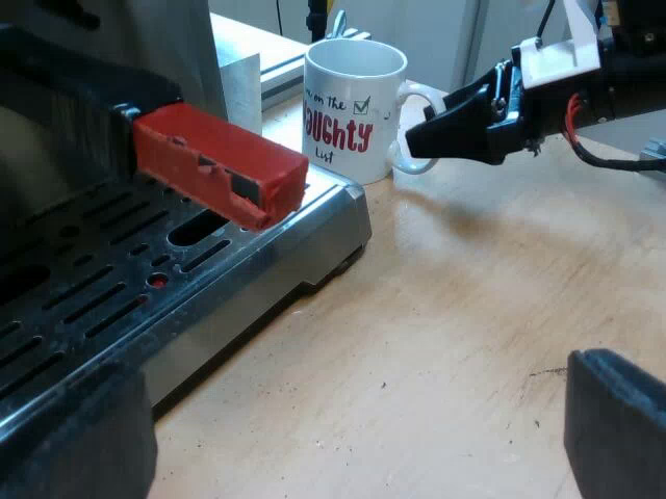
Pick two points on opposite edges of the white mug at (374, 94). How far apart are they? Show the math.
Actual span ≈ 11.7 cm
Opposite edges: (370, 182), (377, 42)
Span in pixels = √((377 − 370)² + (182 − 42)²) = 140 px
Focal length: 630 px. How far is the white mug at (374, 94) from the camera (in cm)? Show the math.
Depth = focal length × actual span / span in pixels = 630 × 11.7 / 140 = 52.6 cm
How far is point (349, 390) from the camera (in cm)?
35.5
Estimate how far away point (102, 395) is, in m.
0.103
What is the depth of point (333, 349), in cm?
37.8
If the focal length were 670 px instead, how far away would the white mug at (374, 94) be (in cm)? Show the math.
Depth = focal length × actual span / span in pixels = 670 × 11.7 / 140 = 56.0 cm
